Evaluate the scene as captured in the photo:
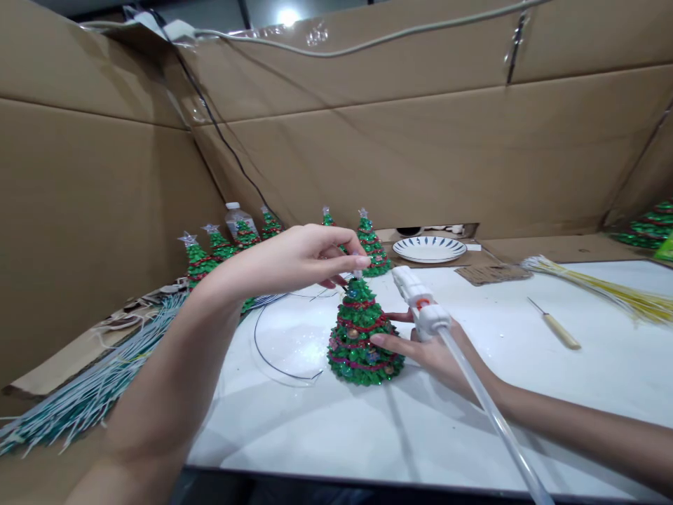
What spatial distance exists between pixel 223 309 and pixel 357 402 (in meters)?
0.22

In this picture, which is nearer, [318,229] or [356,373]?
[318,229]

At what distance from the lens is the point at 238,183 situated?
63.9 centimetres

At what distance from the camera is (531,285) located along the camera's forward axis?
1.275 ft

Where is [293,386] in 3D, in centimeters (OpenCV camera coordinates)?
(-5.2, 21.8, 26.7)

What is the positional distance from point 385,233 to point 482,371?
0.62m

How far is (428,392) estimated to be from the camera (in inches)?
9.20

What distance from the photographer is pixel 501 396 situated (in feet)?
0.55

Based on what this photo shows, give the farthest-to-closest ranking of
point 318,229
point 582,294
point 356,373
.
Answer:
point 582,294 > point 356,373 > point 318,229

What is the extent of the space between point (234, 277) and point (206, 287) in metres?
0.02

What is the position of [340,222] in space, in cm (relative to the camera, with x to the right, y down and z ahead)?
(1.4, -12.0, 67.4)

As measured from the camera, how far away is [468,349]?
0.653ft

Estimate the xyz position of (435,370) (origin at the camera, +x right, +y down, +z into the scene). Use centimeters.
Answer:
(9.1, 14.4, 19.3)

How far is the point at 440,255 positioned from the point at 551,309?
0.26 m

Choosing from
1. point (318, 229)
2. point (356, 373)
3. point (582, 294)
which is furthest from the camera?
point (582, 294)

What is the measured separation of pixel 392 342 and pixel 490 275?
0.34 meters

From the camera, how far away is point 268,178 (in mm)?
629

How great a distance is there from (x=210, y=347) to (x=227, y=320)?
0.126ft

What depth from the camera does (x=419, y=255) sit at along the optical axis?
0.56 metres

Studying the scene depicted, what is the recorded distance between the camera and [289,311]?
0.42 metres

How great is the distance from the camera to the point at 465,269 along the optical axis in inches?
18.51
